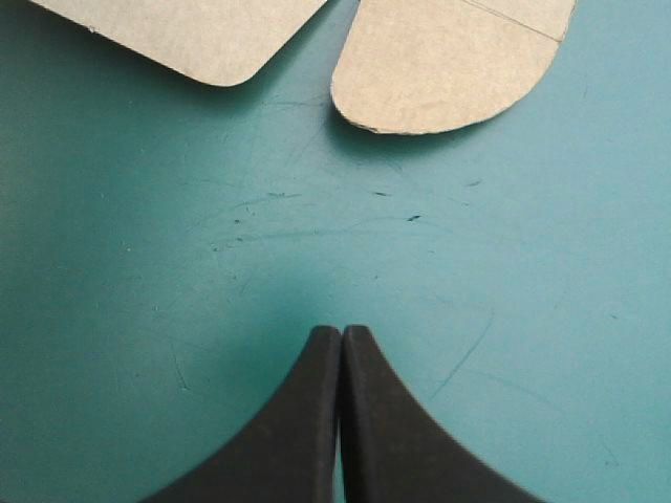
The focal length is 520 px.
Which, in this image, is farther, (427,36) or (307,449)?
(427,36)

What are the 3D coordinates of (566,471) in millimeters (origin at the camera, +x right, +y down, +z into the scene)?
(104, 110, 235)

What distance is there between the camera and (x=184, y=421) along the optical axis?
0.733 feet

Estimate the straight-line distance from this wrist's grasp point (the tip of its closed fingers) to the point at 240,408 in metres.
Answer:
0.121

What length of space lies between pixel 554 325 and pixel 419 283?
0.066 meters

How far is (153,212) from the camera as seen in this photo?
0.232 metres

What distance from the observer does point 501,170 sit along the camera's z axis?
0.249 metres

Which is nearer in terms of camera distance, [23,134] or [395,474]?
[395,474]

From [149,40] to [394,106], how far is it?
11.2 cm

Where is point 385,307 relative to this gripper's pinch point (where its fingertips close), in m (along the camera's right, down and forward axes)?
(0.022, 0.005, 0.114)

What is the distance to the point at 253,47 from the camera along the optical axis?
0.765 feet

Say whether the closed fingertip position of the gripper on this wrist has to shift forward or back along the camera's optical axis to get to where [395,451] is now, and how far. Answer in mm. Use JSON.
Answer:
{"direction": "back", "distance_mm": 51}

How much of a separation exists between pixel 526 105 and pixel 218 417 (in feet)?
0.668

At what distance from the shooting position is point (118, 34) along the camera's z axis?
0.229 m

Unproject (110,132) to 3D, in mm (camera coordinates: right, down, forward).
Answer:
(-101, -43, 234)

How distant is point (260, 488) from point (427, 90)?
20.6 cm

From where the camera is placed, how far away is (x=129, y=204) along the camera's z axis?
9.11 inches

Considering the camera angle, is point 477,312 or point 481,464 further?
point 477,312

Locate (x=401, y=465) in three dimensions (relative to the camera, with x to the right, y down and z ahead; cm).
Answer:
(0.9, 3.1, 6.7)

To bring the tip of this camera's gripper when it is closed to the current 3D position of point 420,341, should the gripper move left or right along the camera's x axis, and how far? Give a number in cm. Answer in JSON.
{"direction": "right", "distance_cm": 3.8}

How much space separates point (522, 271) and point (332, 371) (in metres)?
0.172

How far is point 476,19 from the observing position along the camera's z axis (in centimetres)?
24.6

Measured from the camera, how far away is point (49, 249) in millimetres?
226

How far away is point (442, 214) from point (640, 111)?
0.371 ft

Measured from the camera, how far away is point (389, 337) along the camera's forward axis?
0.771 ft
